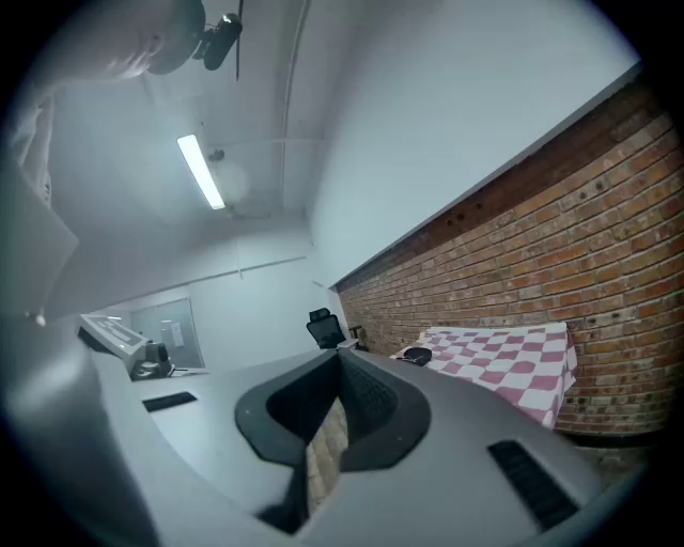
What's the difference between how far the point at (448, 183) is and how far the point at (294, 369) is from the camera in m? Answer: 0.54
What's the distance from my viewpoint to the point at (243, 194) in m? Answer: 2.34
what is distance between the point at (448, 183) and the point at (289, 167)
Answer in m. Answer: 2.17
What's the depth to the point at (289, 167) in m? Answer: 2.01
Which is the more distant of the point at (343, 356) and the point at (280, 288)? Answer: point at (280, 288)
